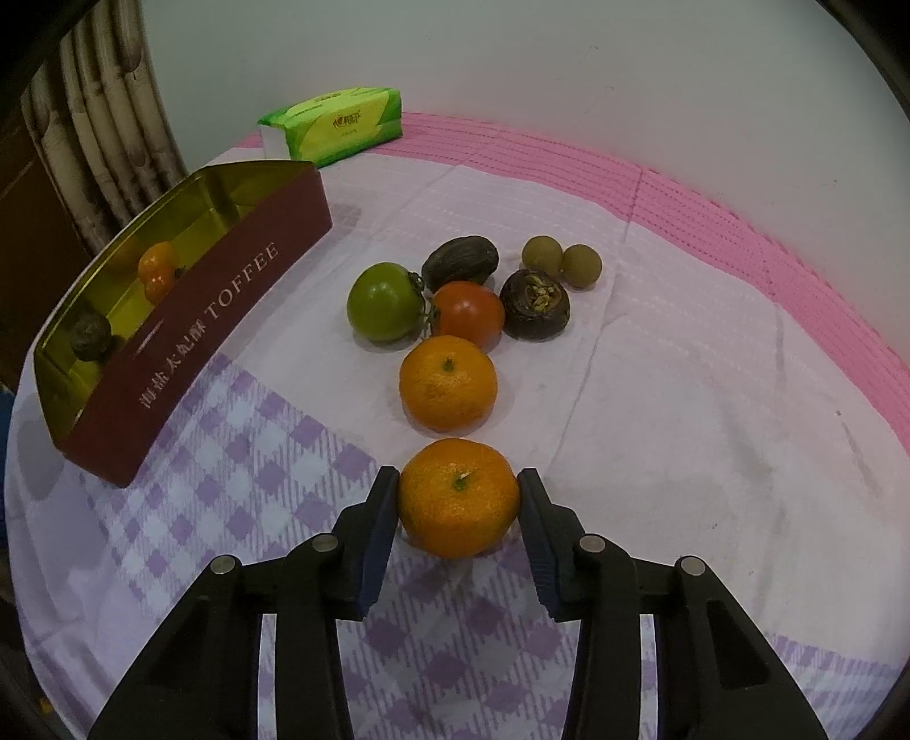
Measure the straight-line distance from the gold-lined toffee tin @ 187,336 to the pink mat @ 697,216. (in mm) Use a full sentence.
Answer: In the real scene, the gold-lined toffee tin and the pink mat are separated by 420 millimeters, point to point.
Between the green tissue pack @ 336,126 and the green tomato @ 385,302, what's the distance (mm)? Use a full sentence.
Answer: The 3D distance between the green tissue pack and the green tomato @ 385,302 comes to 260 millimeters.
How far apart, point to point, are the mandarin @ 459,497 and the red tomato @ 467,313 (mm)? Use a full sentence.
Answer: The segment joining the mandarin and the red tomato @ 467,313 has a length of 79 millimeters.
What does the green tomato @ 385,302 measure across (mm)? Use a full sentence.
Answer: The green tomato @ 385,302 has a width of 36 millimeters.
